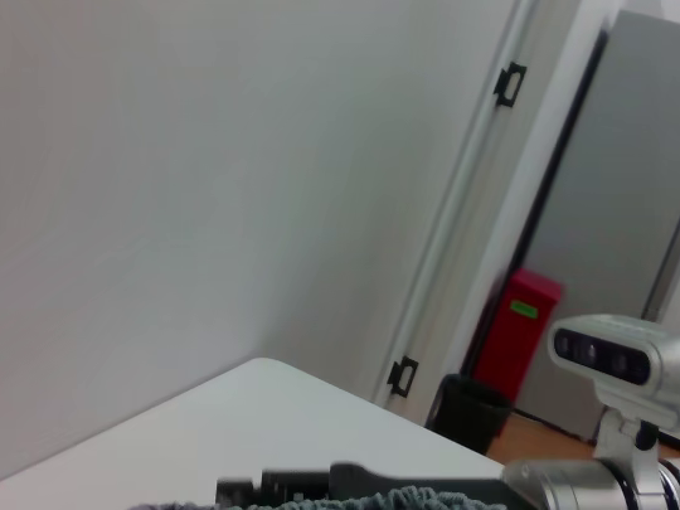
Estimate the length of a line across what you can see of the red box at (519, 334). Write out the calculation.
True size ≈ 15.9 cm
Edge pixels: (493, 323), (537, 342)
Size in pixels = √((537 - 493)² + (342 - 323)²) = 48 px
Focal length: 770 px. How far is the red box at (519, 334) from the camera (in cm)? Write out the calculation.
Distance = focal length · true size / size in pixels = 770 · 15.9 / 48 = 255.1 cm
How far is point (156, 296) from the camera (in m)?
0.58
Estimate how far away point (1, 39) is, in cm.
36.1
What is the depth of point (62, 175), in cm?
43.4
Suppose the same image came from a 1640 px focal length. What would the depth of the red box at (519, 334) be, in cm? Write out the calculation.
Distance = focal length · true size / size in pixels = 1640 · 15.9 / 48 = 543.2 cm
